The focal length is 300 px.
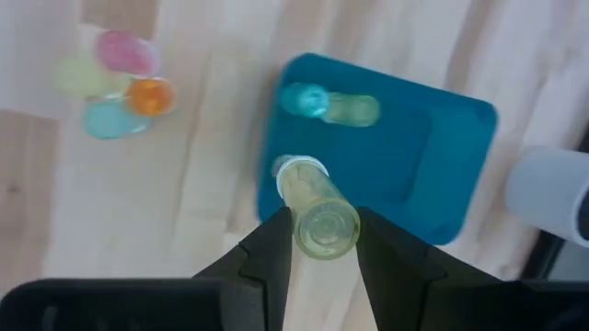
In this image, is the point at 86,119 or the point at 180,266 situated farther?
the point at 180,266

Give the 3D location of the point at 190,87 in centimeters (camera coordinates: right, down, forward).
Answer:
(-8.4, -6.4, 23.8)

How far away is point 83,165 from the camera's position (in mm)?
231

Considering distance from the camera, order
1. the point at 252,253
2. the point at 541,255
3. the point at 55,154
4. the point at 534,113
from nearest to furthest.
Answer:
1. the point at 252,253
2. the point at 55,154
3. the point at 534,113
4. the point at 541,255

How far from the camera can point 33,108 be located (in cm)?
21.3

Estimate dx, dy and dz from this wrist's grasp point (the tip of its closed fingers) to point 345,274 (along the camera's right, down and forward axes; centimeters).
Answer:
(4.3, 9.8, 21.7)

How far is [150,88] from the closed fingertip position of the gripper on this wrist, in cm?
13.5

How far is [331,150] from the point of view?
284 mm

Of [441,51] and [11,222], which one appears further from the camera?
[441,51]

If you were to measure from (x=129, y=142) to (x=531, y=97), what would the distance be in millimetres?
412

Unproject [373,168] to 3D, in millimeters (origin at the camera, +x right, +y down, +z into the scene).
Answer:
(77, 1, 301)

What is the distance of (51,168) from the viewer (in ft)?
0.742

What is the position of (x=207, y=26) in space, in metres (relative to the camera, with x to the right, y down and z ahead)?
(-0.069, -0.109, 0.230)

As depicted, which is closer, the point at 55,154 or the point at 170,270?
the point at 55,154

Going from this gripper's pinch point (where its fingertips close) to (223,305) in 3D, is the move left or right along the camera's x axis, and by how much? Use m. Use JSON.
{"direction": "left", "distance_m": 0.020}

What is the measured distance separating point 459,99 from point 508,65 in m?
0.132

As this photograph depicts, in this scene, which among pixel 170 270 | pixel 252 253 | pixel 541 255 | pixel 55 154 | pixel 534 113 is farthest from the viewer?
pixel 541 255

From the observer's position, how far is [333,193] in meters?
0.107

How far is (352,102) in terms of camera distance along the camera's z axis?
213mm

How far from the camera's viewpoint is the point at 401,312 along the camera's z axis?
0.070 meters

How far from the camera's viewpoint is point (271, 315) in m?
0.066

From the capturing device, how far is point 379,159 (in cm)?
30.0

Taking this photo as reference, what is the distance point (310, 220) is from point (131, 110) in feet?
0.448

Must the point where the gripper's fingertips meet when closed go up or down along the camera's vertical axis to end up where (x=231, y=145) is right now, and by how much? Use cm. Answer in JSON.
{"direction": "up", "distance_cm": 3.7}

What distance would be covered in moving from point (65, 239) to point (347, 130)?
25.6 cm

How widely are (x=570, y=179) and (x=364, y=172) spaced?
205 mm

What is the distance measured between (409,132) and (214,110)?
7.44 inches
